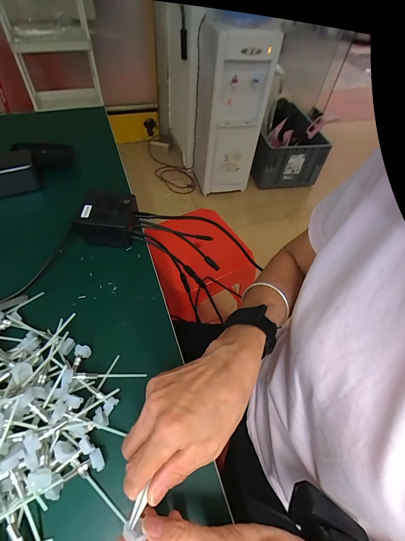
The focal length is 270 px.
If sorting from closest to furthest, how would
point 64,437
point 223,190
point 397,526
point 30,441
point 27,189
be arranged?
point 397,526
point 30,441
point 64,437
point 27,189
point 223,190

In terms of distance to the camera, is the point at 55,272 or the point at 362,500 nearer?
the point at 362,500

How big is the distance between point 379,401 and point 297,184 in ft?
6.71

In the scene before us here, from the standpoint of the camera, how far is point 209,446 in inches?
8.34

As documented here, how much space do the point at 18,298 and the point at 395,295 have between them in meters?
0.42

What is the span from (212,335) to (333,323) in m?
0.35

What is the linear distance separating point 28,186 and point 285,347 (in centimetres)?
50.2

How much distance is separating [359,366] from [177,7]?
99.14 inches

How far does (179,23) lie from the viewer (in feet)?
6.61

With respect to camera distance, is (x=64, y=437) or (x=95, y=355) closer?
(x=64, y=437)

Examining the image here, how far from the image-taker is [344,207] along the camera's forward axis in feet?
0.91

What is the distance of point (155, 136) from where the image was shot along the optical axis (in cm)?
227.2

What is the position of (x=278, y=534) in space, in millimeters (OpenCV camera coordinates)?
(55, 191, 198)

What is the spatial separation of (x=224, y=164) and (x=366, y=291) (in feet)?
5.15

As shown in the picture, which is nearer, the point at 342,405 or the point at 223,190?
the point at 342,405

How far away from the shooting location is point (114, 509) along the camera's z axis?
24.9 centimetres

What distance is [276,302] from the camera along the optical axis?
32.2 centimetres

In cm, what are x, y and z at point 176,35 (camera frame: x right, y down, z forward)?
(-20.3, -180.2, 209.5)

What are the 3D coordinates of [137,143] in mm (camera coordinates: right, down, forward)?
(-529, -1039, 2230)

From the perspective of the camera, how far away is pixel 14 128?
0.86 m

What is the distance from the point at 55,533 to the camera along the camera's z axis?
238mm

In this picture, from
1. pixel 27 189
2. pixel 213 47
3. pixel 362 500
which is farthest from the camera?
pixel 213 47

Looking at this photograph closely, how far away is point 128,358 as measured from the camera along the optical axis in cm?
32.9
